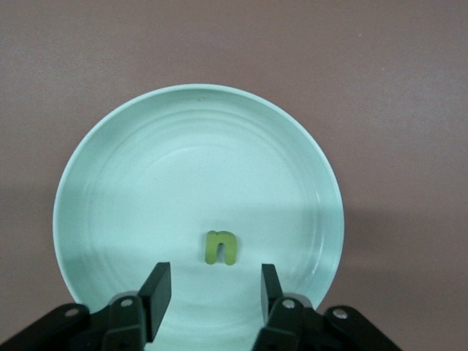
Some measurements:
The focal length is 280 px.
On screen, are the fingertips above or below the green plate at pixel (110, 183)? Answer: below
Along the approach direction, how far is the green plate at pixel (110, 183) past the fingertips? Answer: 4.9 cm
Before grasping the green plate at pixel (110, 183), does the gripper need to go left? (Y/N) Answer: Y
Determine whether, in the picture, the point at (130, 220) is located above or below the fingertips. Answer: above
